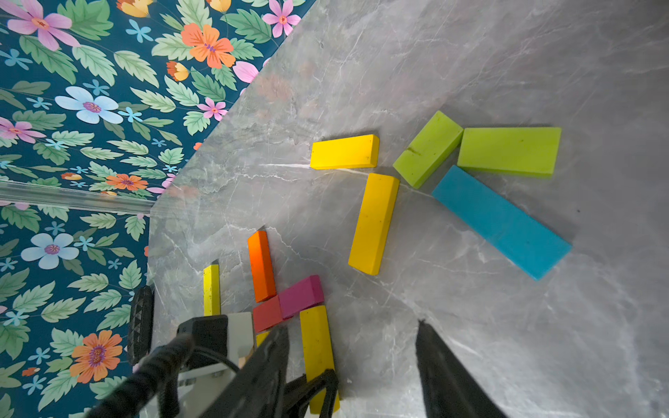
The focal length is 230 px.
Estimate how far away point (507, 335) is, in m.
0.165
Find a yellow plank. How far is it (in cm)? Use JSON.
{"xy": [319, 359], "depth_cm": 24.1}
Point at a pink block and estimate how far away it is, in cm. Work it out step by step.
Pixel: (303, 295)
Opposite edges: (295, 284), (306, 308)
Span in the image = sqrt((306 - 295)**2 + (308 - 284)**2) = 26 px
Real span ~ 2.9 cm
Depth = focal length * real span / span in the image = 230 * 2.9 / 26 = 25.7 cm
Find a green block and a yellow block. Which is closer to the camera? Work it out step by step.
Green block: at (437, 138), depth ~ 20.2 cm
Yellow block: at (368, 247), depth ~ 22.6 cm
Compare the depths: 20.2 < 22.6
Closer to the camera: green block
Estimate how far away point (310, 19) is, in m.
0.364
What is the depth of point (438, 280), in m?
0.196
